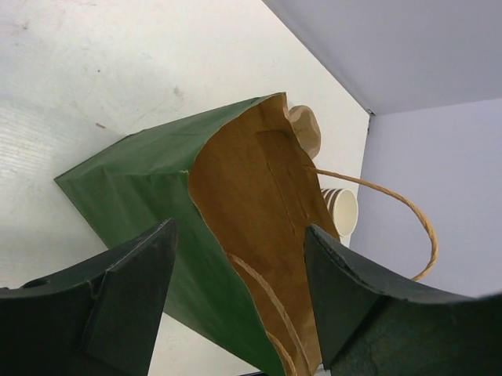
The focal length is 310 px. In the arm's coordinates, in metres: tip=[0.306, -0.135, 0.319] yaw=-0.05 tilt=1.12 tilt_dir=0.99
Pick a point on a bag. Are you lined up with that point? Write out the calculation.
Bag: at (222, 170)
Spot straight below the gripper: (190, 221)
Error right in the picture ≈ 0.111 m
Error up in the picture ≈ 0.040 m
Picture right, in the arm's axes = (cos(yaw), sin(yaw)) = (cos(-0.05), sin(-0.05)) = (0.999, -0.050)
Picture up, in the arm's axes = (-sin(yaw), cos(yaw)) = (0.050, 0.999)
Move = error right × picture right + error up × picture up = 0.111 × (0.999, -0.050) + 0.040 × (0.050, 0.999) = (0.113, 0.034) m
Goal = tip + move = (0.306, -0.135) + (0.113, 0.034) = (0.419, -0.101) m
Length of the move = √(0.113² + 0.034²) = 0.118 m
Lined up (within 0.02 m)? 0.118 ≥ 0.02, so no
